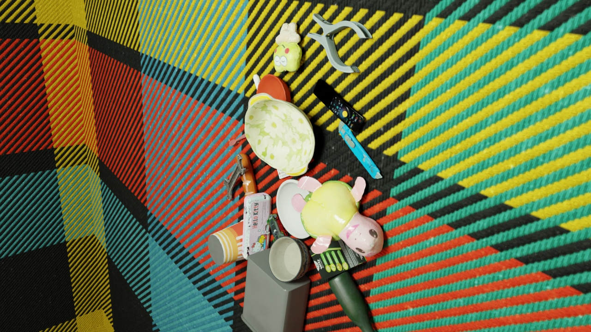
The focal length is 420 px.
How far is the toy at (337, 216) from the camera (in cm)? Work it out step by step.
Opposite edges: (299, 179), (381, 250)
True size ≈ 23.6 cm
Size in pixels = sqrt((381 - 299)^2 + (250 - 179)^2) = 108 px
Distance from the camera = focal length * true size / size in pixels = 420 * 23.6 / 108 = 91.8 cm
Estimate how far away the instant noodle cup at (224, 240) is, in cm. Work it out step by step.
Opposite edges: (241, 221), (215, 263)
True size ≈ 15.1 cm
Size in pixels = sqrt((241 - 215)^2 + (263 - 221)^2) = 49 px
Distance from the camera = focal length * true size / size in pixels = 420 * 15.1 / 49 = 129.4 cm
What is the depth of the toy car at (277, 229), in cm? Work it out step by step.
Opposite edges: (270, 214), (279, 238)
True size ≈ 6.9 cm
Size in pixels = sqrt((279 - 270)^2 + (238 - 214)^2) = 26 px
Distance from the camera = focal length * true size / size in pixels = 420 * 6.9 / 26 = 111.5 cm
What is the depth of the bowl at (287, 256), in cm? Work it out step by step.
Opposite edges: (287, 236), (287, 282)
True size ≈ 11.9 cm
Size in pixels = 282 - 236 = 46 px
Distance from the camera = focal length * true size / size in pixels = 420 * 11.9 / 46 = 108.7 cm
